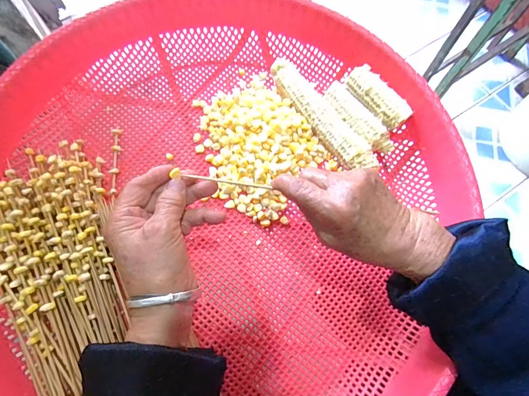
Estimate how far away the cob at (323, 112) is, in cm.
38.3
